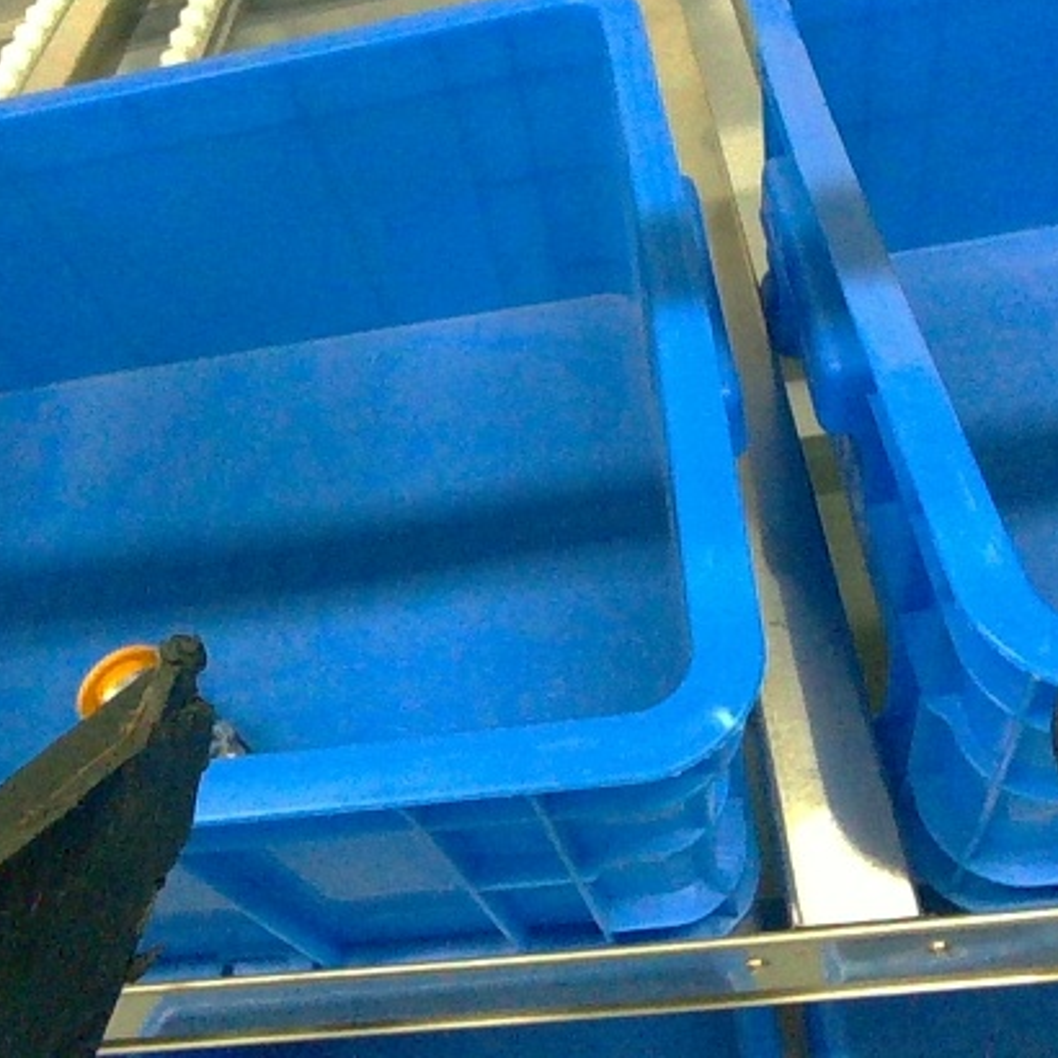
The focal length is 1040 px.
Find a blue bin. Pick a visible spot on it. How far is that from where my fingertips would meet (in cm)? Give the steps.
Where the fingertips would meet: pixel (625, 702), depth ~ 10.1 cm
Blue bin: pixel (468, 788), depth ~ 20.9 cm
Ahead = object depth - fingertip depth = 20.9 - 10.1 = 10.8 cm
Right of the fingertips ~ -2.2 cm
Down from the fingertips ~ 4.2 cm
Distance = sqrt(ahead**2 + right**2 + down**2) = sqrt(10.8**2 + (-2.2)**2 + 4.2**2) = 11.8 cm
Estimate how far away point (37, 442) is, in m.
0.540
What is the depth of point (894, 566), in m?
0.299
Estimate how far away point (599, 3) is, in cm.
39.8
